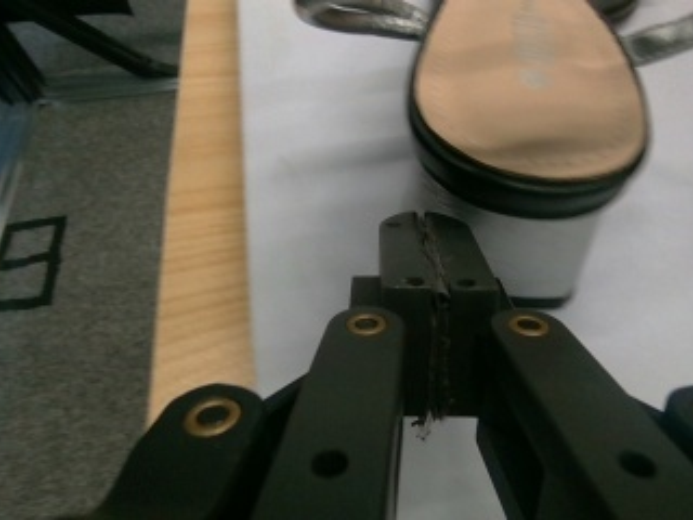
Of the pair the spot at [397, 59] and the spot at [421, 63], the one farther out is the spot at [397, 59].
Relative to the camera, the wooden table seen at [202, 217] sits at a depth of 6.8 inches.
The carpet seen at [72, 271] sits 35.9 inches from the camera.
As far as I can tell, the spot at [343, 40] is 7.6 inches from the camera.
Measured point to point, the wooden table seen at [202, 217] and the carpet seen at [72, 271] are 34.1 inches apart.
The estimated distance from the spot at [421, 63] to the spot at [397, 59] is 3.5 inches.
